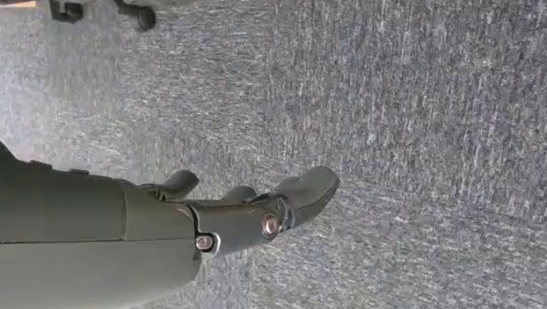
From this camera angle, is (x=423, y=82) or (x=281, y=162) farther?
(x=281, y=162)

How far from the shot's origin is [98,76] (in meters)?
1.003

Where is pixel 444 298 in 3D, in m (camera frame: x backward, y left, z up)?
(-0.562, -0.241, -0.206)

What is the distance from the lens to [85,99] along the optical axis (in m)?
1.063

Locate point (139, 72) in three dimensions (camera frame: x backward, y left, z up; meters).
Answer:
(-0.884, 0.321, 0.197)

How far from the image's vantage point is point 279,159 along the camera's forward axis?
0.685 m

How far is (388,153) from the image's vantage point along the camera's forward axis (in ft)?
1.864

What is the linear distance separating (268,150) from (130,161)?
0.467 meters

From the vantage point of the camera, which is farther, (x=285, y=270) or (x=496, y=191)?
(x=285, y=270)

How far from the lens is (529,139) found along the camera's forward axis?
18.41 inches

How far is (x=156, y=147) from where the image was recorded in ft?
2.946

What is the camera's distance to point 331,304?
0.678 metres

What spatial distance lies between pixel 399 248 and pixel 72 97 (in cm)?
101.0

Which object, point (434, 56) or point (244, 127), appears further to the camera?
point (244, 127)

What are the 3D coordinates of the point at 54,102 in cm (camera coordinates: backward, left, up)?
(-119.2, 72.7, 17.4)

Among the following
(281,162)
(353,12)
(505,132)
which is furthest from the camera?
(281,162)

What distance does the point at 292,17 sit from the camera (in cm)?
61.4

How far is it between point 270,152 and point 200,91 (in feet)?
0.670

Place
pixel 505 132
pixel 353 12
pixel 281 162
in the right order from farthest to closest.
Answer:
pixel 281 162
pixel 353 12
pixel 505 132

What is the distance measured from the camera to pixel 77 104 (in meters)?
1.098

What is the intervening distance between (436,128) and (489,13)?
0.145 m

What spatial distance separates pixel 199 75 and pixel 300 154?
276mm

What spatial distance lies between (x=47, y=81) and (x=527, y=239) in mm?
1317
